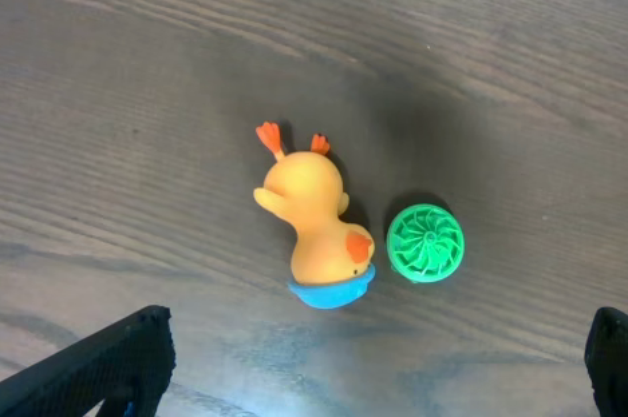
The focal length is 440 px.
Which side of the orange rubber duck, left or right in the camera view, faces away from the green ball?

left

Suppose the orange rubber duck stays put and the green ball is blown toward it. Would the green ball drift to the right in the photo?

no

